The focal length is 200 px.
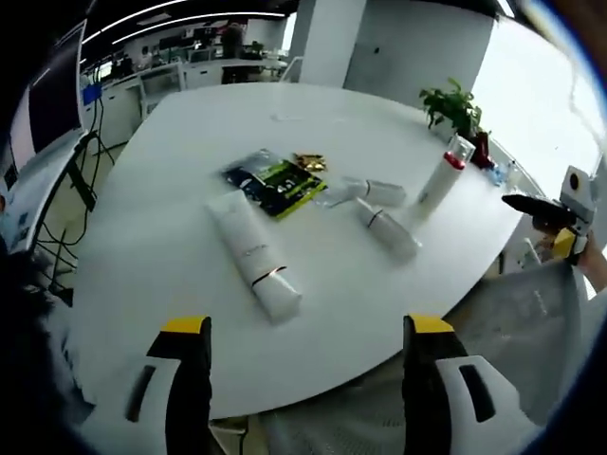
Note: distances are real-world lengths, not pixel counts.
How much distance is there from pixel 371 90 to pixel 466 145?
3.32 m

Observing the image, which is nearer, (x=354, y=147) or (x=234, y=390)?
(x=234, y=390)

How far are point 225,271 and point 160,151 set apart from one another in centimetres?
35.6

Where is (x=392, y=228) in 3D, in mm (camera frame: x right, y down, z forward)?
(121, 2, 271)

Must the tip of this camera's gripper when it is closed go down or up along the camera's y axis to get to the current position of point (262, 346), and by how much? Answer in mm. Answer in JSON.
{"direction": "down", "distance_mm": 68}

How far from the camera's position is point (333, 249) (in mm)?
261

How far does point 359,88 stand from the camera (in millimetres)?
2815

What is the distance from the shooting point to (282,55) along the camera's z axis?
3378 mm

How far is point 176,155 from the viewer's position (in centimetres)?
34.0

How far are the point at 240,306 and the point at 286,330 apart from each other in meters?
0.06

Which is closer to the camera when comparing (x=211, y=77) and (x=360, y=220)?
(x=360, y=220)

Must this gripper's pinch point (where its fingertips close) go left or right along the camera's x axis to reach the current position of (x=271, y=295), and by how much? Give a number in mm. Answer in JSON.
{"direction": "left", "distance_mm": 32}

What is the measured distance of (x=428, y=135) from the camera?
2.564ft

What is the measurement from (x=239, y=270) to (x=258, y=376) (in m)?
0.12

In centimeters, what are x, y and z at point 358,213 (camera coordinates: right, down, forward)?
(8.0, -2.2, 31.3)

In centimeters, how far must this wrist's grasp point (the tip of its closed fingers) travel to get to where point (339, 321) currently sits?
10.1

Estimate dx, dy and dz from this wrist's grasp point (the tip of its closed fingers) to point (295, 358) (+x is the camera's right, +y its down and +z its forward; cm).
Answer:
(-0.9, 8.0, 4.5)

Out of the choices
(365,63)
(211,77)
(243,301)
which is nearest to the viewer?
(243,301)

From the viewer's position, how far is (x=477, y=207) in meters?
0.44

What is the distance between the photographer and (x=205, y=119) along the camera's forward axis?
1.525 feet

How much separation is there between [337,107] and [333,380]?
2.729 feet

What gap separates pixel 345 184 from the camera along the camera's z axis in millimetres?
330

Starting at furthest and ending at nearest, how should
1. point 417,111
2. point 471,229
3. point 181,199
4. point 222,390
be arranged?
1. point 417,111
2. point 471,229
3. point 181,199
4. point 222,390

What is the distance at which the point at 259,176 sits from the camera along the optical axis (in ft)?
1.06

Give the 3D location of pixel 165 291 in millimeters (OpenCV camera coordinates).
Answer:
(-164, 74, 181)

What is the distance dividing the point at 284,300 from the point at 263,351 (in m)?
0.06

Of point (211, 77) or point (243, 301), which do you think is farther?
point (211, 77)
